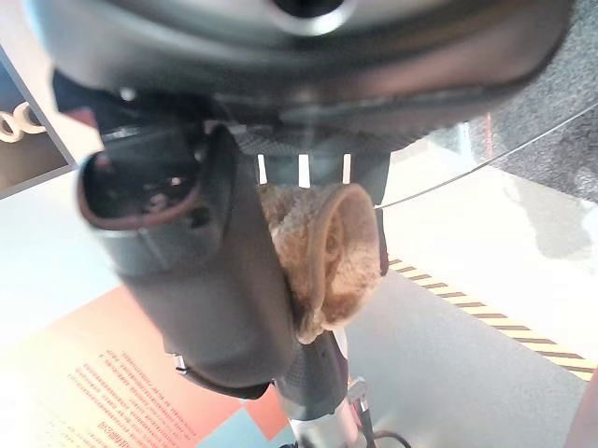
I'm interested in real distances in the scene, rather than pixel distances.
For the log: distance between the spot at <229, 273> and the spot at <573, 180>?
73.3 cm

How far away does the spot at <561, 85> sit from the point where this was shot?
47.1 cm

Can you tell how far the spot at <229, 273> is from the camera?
6.3 cm

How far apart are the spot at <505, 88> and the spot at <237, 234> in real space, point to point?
6.3 cm

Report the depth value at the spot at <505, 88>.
5.7 cm

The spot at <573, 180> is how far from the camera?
54.0 cm

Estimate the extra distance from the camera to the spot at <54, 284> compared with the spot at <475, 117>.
124.7 cm

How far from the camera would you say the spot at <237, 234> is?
6.1 cm

